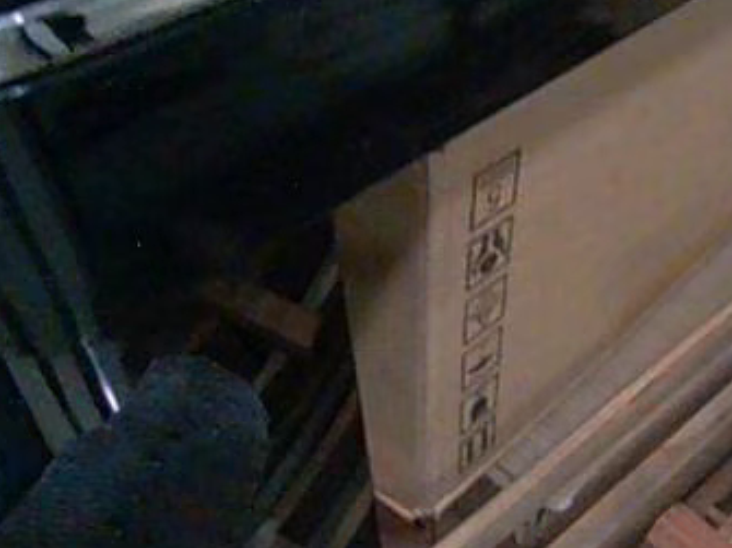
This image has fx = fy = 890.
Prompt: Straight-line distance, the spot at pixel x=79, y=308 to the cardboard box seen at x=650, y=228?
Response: Estimated: 0.278 metres.

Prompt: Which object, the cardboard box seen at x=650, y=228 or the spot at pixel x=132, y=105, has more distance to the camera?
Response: I think the cardboard box seen at x=650, y=228.

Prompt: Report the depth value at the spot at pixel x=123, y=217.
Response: 0.188 metres.

